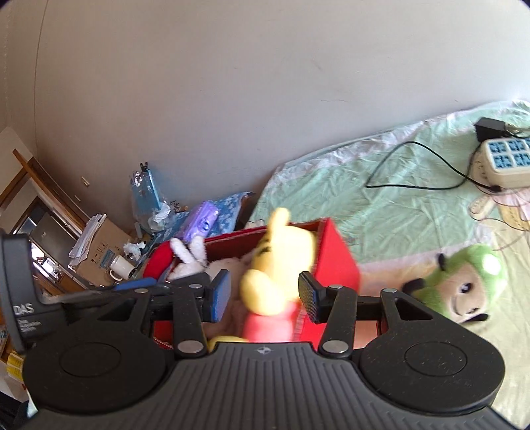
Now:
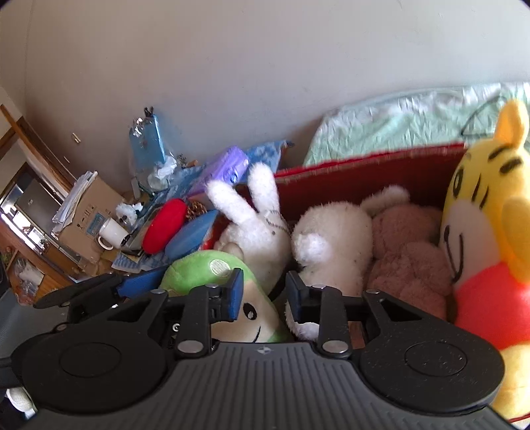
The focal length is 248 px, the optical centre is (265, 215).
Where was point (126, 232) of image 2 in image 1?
[132, 266]
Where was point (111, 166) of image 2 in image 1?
[118, 207]
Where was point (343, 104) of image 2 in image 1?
[288, 160]
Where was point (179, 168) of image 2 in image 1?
[173, 212]
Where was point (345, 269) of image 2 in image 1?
hidden
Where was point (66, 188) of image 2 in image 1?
[78, 224]
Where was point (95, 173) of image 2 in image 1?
[104, 215]
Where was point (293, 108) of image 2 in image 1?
[252, 164]
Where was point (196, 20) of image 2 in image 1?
[169, 96]
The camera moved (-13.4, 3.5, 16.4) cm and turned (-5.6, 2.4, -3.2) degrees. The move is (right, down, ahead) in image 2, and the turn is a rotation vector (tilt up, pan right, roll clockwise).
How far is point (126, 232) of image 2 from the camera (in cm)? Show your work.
Same point in image 1: (132, 266)
Lens distortion: too large to triangulate
Depth by eye ~ 77.1 cm
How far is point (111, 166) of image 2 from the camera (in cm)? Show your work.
Same point in image 1: (118, 207)
Lens distortion: too large to triangulate
Depth by eye ~ 123.9 cm
